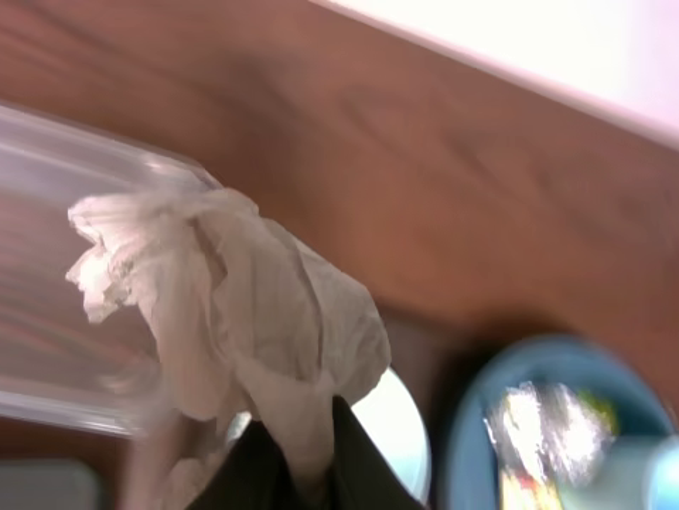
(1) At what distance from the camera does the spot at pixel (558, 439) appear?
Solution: 0.356 meters
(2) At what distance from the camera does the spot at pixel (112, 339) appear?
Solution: 0.282 meters
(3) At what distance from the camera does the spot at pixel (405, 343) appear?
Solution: 0.357 meters
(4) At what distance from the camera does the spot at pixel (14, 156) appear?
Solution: 0.288 meters
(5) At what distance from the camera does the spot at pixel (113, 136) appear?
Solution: 0.318 meters
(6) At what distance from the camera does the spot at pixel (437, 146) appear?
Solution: 0.422 meters
